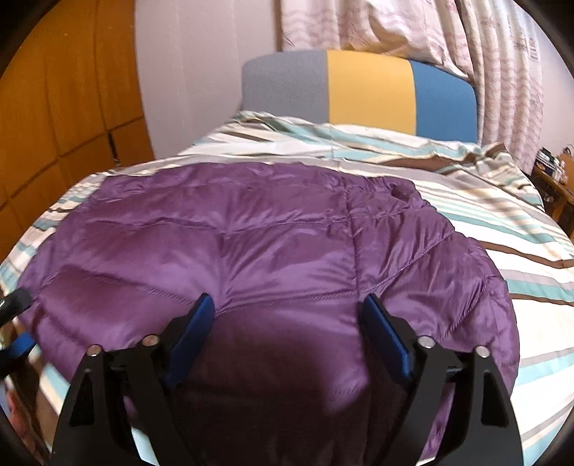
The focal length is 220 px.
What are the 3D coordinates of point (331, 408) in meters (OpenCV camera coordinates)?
(0.019, 0.073, 0.074)

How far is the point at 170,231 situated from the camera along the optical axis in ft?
0.449

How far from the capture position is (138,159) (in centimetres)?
120.8

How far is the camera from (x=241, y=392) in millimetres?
80

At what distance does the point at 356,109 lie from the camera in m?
0.723

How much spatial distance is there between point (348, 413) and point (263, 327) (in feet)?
0.196

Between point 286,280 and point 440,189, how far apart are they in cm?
31.4

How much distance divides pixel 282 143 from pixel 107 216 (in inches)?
17.99

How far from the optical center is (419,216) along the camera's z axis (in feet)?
0.479

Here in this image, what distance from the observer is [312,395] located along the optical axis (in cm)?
7.9

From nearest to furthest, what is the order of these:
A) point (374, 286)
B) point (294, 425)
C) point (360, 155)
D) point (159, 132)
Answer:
point (294, 425)
point (374, 286)
point (360, 155)
point (159, 132)

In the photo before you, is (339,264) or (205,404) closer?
(205,404)

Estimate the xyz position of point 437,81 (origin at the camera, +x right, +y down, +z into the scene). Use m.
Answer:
(0.641, -0.675, 0.593)

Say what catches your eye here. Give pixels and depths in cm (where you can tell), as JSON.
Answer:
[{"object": "small cluttered side table", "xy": [552, 176]}, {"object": "jacket", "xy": [269, 251], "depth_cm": 12.9}]

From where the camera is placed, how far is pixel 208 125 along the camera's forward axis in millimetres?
1185

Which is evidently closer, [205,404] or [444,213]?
[205,404]

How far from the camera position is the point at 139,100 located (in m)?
1.051

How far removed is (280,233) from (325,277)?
0.041 meters
